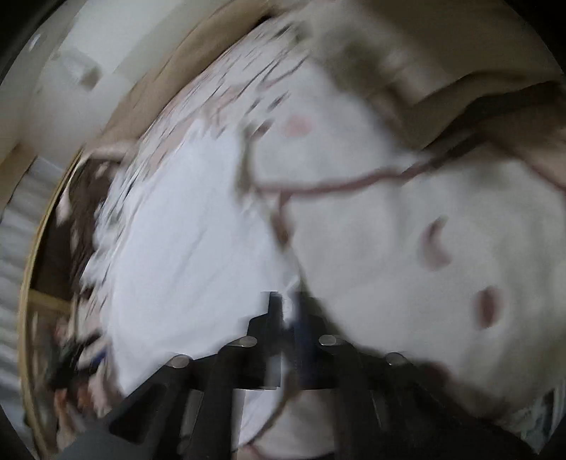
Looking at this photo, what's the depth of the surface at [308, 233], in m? 0.134 metres
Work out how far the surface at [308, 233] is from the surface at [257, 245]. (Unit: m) 0.042 metres
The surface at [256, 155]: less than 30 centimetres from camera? yes
